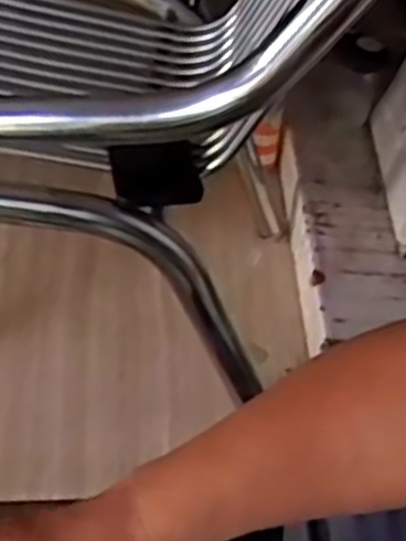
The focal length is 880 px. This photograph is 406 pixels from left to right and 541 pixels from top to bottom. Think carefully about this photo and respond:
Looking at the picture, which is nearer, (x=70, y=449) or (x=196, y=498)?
(x=196, y=498)

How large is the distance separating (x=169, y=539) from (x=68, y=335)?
746 millimetres

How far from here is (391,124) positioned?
55.50 inches

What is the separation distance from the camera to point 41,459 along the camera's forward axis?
1.047 metres

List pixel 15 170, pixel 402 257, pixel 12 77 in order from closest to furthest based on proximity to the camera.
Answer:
pixel 15 170
pixel 12 77
pixel 402 257

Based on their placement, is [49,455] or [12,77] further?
[49,455]

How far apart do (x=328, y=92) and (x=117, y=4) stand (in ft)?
1.663

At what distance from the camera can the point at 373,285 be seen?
118.7cm

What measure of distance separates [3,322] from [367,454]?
0.811 m

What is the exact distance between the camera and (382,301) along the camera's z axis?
3.846 feet

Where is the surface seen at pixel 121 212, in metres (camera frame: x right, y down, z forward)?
(-0.073, -0.052, 0.796)

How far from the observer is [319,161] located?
1387 mm

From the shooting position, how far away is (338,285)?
1.176 m

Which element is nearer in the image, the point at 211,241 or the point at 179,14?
the point at 179,14

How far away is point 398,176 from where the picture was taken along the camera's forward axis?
1.306 m

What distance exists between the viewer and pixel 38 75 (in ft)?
3.130

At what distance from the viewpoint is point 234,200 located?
4.264 ft

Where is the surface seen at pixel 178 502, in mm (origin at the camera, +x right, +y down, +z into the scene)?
(-11, 110, 417)

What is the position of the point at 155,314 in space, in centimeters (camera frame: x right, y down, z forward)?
(-6.0, 5.5, 112.0)

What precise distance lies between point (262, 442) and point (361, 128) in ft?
3.699

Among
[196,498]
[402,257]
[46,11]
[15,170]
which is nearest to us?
[196,498]

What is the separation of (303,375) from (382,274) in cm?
77.3

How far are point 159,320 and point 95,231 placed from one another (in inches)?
13.34
